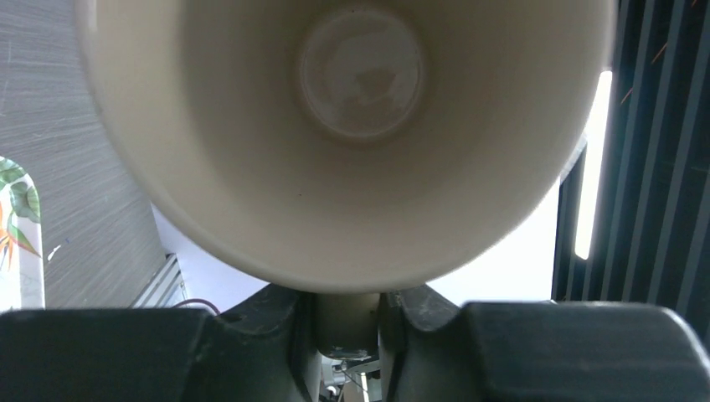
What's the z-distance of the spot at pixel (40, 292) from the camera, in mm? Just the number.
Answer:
394
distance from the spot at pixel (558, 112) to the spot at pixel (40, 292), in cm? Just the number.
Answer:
51.6
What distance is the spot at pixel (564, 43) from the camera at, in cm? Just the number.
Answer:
7.5
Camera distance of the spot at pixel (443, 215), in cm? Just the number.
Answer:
8.6
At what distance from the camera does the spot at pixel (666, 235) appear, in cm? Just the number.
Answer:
191.0
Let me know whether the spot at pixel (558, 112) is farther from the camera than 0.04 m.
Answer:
Yep
